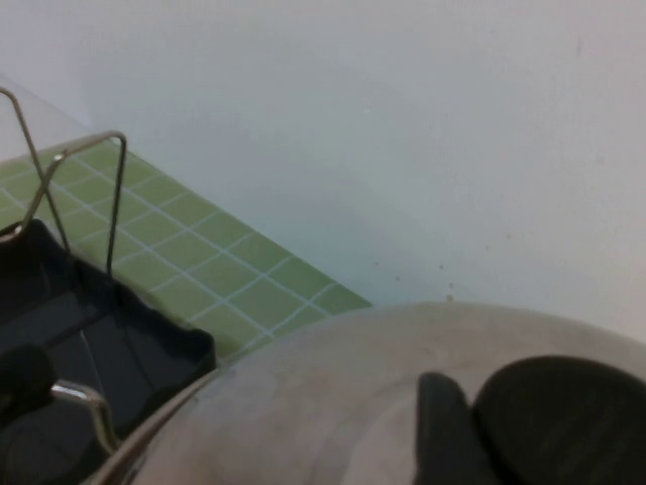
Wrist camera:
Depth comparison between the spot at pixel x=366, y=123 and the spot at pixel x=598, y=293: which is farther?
the spot at pixel x=366, y=123
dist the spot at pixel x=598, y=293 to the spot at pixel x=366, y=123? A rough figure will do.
0.17 meters
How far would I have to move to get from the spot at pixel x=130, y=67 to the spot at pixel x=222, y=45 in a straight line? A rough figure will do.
0.13 meters
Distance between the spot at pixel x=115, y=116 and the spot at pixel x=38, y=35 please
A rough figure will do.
0.13 meters
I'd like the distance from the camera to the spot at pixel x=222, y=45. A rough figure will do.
0.45 meters
